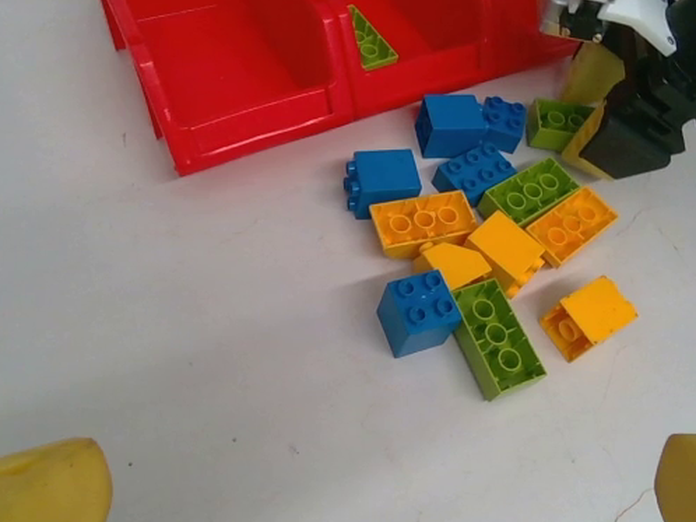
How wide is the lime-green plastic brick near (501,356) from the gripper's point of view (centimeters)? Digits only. 3.7
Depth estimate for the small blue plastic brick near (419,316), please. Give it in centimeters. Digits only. 28.9
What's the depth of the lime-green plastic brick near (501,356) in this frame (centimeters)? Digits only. 30.6
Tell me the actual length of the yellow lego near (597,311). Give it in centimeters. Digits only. 4.8
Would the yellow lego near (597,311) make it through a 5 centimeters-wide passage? Yes
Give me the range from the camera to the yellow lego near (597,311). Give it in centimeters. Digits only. 31.7
